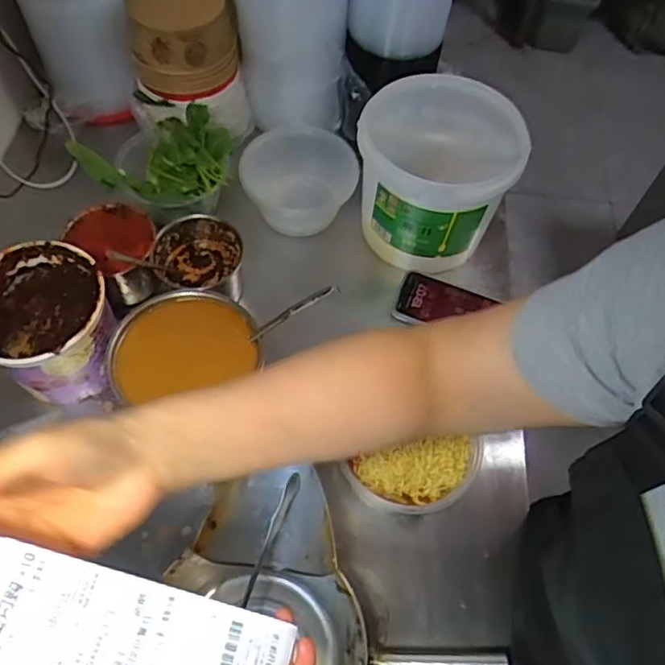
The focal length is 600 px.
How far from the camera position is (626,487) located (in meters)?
0.296

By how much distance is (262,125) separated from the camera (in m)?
1.041

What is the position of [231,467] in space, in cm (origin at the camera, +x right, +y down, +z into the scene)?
(-6.5, 8.7, 38.4)

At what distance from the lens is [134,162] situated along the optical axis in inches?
36.39

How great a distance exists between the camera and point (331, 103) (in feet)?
3.278

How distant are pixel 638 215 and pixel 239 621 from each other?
1602 mm

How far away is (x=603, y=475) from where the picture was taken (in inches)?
12.13

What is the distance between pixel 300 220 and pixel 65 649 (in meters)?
0.659

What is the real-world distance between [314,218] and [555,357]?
60.0cm

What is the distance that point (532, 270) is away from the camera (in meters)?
1.936

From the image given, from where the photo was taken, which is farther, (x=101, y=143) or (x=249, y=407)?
(x=101, y=143)

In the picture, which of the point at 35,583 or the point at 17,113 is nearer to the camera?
the point at 35,583

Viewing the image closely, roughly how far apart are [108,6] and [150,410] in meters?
0.845

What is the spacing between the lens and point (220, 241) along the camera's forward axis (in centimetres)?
83.2

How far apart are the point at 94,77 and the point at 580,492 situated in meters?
1.019

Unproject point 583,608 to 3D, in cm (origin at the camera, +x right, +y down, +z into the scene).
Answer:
(13.9, 15.3, 33.1)

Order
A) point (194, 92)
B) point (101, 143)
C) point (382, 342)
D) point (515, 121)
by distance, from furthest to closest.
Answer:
point (101, 143), point (194, 92), point (515, 121), point (382, 342)

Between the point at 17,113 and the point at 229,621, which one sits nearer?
the point at 229,621

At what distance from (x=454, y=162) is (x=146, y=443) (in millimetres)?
675

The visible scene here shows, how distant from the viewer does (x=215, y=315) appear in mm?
712

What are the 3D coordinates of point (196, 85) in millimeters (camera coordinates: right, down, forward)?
(-209, -380, 923)

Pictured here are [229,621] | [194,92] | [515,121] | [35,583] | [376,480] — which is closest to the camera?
[35,583]

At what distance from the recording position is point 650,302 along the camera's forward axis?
0.271 meters
